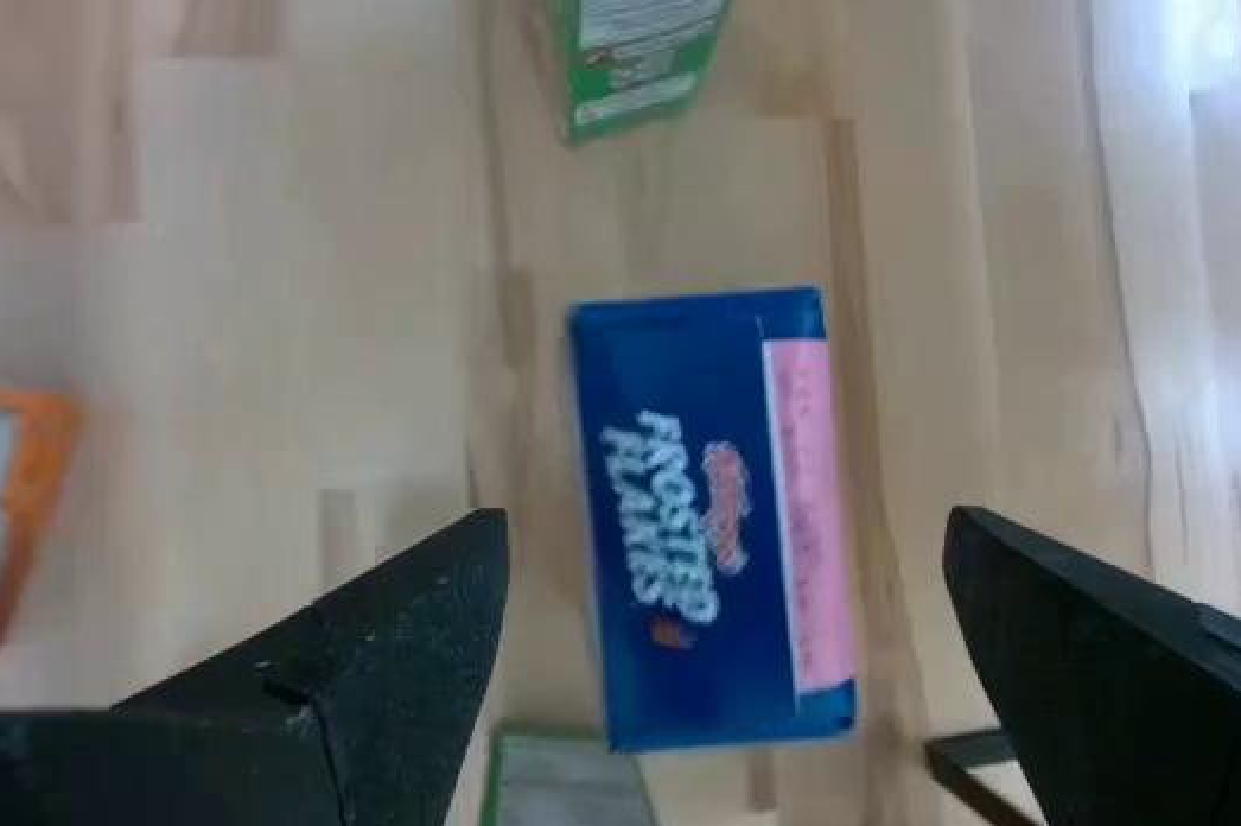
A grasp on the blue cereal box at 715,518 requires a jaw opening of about 3.9cm.
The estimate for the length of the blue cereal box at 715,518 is 6.9cm.
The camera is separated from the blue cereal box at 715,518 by 11.6cm.
